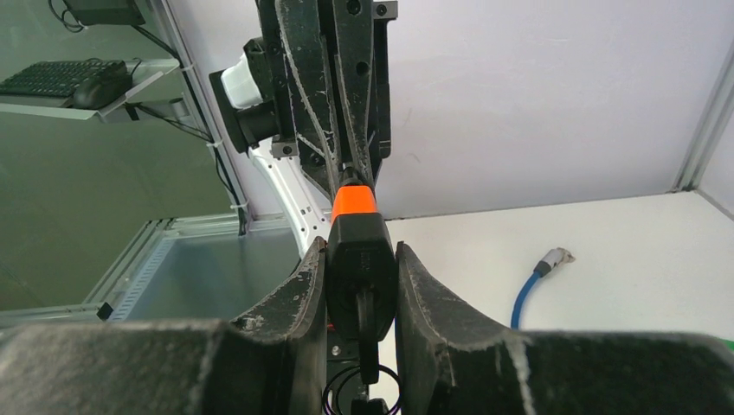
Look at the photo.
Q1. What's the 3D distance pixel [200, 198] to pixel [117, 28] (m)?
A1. 0.485 m

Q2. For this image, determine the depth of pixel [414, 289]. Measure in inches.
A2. 3.8 in

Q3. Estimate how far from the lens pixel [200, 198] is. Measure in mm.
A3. 1060 mm

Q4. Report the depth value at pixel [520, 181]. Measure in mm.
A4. 861 mm

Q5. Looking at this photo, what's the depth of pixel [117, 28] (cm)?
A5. 68.4 cm

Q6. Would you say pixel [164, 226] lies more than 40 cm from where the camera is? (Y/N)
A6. Y

